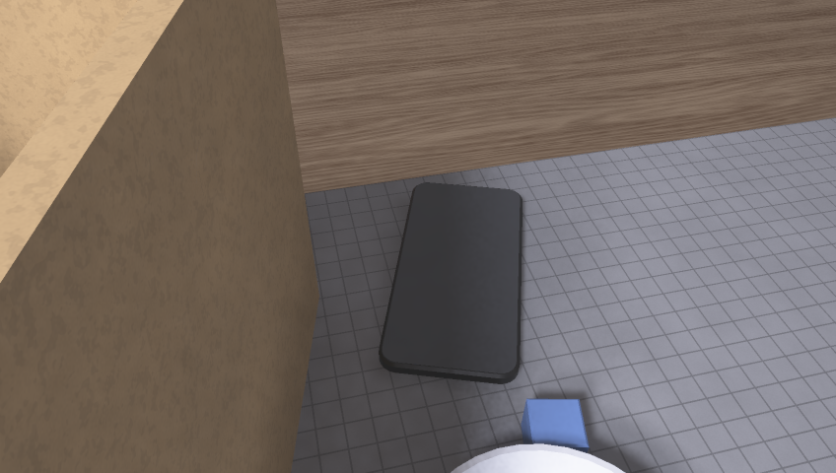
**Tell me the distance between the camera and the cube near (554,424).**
Close to 11.6 inches.

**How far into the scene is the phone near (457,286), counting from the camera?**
Maybe 14.9 inches.

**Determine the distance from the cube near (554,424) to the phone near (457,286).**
I'd say 4.2 inches.

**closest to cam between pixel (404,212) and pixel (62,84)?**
I'd say pixel (62,84).

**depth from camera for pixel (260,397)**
That's 9.6 inches.

